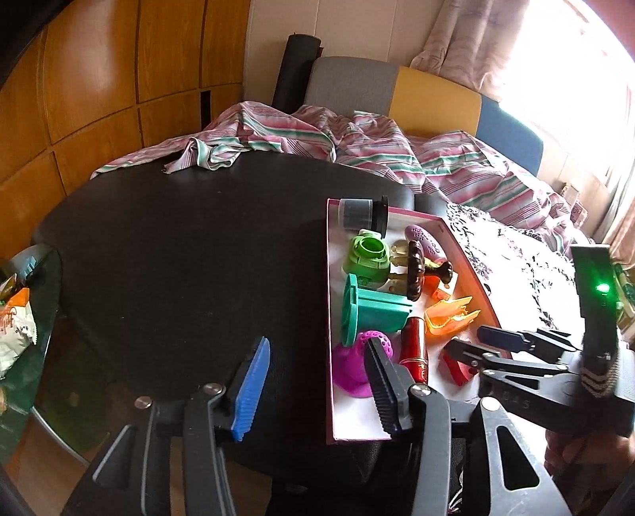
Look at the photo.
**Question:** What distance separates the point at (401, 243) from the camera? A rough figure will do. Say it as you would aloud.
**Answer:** Thirty-two centimetres.

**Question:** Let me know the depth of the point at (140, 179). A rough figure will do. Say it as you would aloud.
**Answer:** Forty-two centimetres.

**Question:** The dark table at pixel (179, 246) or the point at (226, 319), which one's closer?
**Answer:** The point at (226, 319).

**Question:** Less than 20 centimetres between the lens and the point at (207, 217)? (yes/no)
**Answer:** No.

